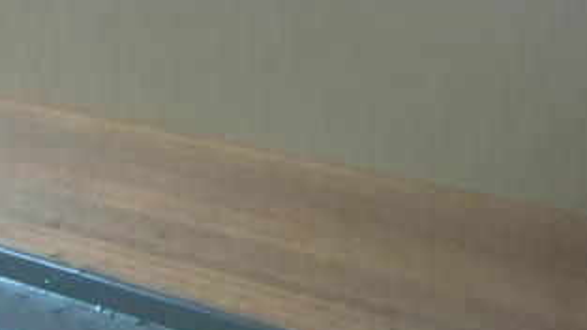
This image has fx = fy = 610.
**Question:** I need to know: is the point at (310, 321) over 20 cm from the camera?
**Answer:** yes

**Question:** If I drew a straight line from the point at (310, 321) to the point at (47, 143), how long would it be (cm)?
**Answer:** approx. 34.9 cm

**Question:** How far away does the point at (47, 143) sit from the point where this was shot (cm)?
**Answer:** approx. 60.0 cm

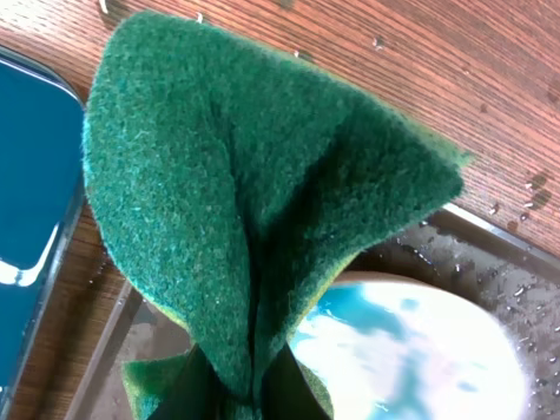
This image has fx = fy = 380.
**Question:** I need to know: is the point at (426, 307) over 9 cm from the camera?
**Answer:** yes

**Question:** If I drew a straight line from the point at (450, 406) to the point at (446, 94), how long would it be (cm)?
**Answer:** approx. 18.1 cm

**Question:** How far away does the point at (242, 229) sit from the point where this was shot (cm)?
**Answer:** approx. 8.2 cm

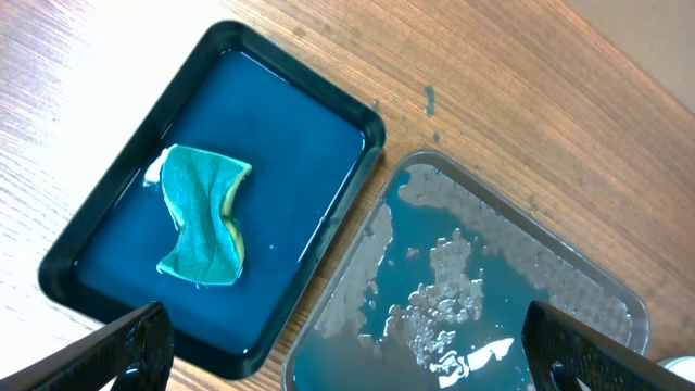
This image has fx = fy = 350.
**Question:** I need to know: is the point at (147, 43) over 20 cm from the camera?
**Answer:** yes

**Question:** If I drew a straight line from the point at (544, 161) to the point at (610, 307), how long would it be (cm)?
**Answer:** approx. 20.8 cm

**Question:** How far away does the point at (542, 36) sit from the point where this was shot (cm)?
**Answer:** approx. 44.8 cm

